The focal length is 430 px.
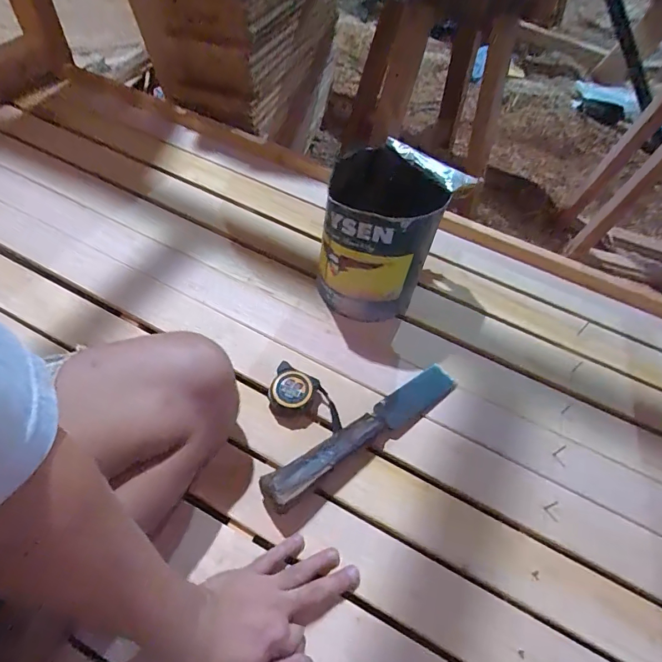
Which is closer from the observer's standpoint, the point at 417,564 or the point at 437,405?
the point at 417,564

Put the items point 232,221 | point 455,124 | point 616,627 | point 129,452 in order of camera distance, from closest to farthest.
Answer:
point 129,452
point 616,627
point 232,221
point 455,124

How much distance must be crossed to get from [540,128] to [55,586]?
165.0 centimetres

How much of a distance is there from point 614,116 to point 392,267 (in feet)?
4.533

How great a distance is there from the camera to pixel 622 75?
1.840 m

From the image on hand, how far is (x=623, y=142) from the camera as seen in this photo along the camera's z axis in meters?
0.963

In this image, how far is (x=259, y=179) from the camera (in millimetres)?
850

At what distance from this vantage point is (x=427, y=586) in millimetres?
466

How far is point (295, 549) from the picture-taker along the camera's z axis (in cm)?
47.3

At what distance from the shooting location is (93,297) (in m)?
0.639

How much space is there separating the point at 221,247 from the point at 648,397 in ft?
2.285

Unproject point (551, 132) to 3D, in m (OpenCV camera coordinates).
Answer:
(0.730, -0.658, 1.413)

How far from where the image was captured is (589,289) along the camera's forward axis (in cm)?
73.8

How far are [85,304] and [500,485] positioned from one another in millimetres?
629

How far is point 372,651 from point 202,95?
3.382 feet

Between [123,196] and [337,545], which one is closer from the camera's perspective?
[337,545]

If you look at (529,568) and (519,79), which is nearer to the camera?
(529,568)

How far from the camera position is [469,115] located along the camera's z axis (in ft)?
4.806

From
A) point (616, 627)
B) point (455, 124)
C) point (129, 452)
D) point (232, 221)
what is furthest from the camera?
point (455, 124)

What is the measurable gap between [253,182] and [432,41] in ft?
3.859

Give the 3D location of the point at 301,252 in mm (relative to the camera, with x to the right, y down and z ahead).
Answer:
(-51, -134, 734)

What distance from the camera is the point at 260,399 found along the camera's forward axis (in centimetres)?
58.1

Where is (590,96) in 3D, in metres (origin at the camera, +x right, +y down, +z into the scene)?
(0.867, -0.783, 1.426)
